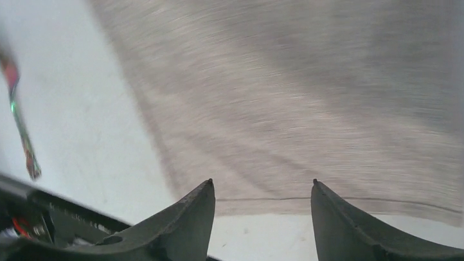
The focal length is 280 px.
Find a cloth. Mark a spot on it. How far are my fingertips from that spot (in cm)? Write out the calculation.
Where the fingertips would meet: pixel (262, 186), depth ≈ 14.9 cm
Cloth: pixel (294, 90), depth ≈ 19.9 cm
Ahead = object depth - fingertip depth = 19.9 - 14.9 = 5.0 cm
Right of the fingertips ≈ 2.2 cm
Down from the fingertips ≈ -6.3 cm
Straight-line distance = √(ahead² + right² + down²) = √(5.0² + 2.2² + (-6.3)²) = 8.3 cm
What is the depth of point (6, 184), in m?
0.419
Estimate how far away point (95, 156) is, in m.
0.317
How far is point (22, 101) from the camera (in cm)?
32.3
